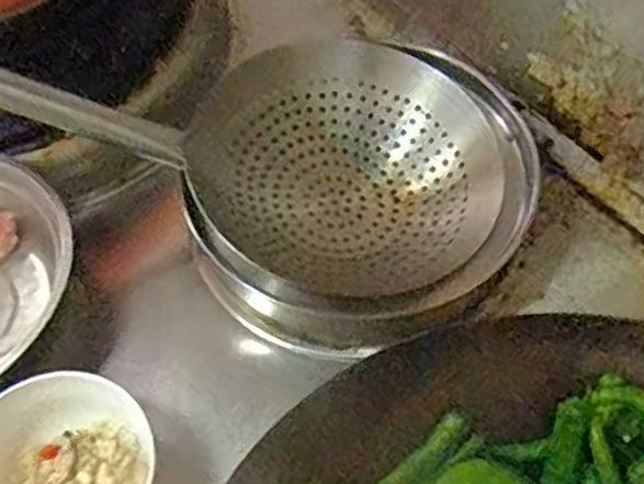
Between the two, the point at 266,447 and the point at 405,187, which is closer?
the point at 266,447

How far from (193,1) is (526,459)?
1.904 ft

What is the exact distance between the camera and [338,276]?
68.8 cm

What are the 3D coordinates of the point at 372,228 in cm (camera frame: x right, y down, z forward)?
(4.8, -1.2, 72.9)

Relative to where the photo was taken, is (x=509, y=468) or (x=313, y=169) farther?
(x=313, y=169)

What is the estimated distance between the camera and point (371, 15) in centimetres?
88.2

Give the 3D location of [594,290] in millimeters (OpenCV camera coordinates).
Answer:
(243, 43, 692)

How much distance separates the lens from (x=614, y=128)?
661 mm

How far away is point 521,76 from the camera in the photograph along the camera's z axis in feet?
2.391

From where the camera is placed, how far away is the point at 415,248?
0.703 meters

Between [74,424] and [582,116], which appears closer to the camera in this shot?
[74,424]

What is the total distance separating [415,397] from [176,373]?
269mm

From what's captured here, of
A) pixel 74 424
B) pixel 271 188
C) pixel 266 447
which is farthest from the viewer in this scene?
pixel 271 188

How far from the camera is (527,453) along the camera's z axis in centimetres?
47.6

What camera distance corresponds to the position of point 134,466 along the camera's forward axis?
59.0 cm

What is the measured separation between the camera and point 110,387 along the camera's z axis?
578 millimetres

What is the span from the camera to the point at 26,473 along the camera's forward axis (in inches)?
23.27

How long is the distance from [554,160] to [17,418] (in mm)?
537

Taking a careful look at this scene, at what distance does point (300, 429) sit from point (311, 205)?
33.8 cm

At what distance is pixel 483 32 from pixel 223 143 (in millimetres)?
278

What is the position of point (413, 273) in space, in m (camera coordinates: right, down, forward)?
(0.081, 0.029, 0.681)

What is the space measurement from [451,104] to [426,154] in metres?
0.052

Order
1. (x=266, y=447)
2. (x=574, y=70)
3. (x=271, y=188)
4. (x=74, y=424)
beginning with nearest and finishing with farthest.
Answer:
(x=266, y=447), (x=74, y=424), (x=574, y=70), (x=271, y=188)
